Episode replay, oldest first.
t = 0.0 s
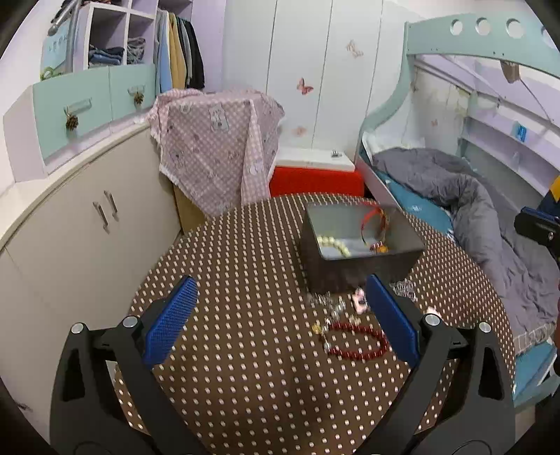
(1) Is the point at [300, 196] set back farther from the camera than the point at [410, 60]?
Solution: no
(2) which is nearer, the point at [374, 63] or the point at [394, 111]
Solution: The point at [374, 63], I think.
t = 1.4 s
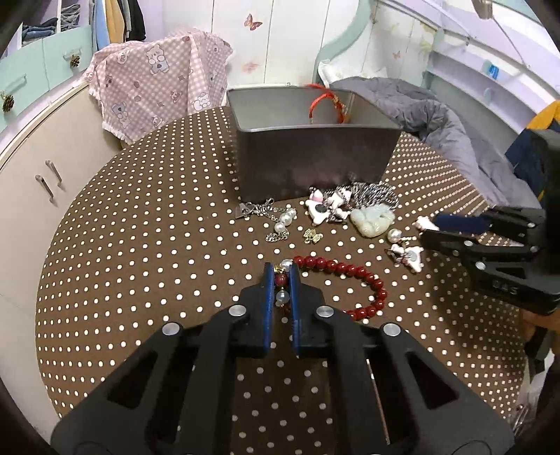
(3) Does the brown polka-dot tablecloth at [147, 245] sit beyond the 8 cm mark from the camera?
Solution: yes
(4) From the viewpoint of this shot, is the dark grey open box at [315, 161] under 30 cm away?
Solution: yes
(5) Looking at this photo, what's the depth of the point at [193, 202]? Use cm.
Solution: 17.1 cm, roughly.
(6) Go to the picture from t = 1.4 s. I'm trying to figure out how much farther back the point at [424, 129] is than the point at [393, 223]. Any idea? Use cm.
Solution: 72.8 cm behind.
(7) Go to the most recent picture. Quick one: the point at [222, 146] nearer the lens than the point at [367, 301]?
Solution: no
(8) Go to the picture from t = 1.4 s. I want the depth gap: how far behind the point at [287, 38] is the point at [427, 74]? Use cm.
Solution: Close to 22.8 cm.
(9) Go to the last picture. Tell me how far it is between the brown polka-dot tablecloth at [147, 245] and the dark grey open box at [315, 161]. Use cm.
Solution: Just about 14.2 cm.
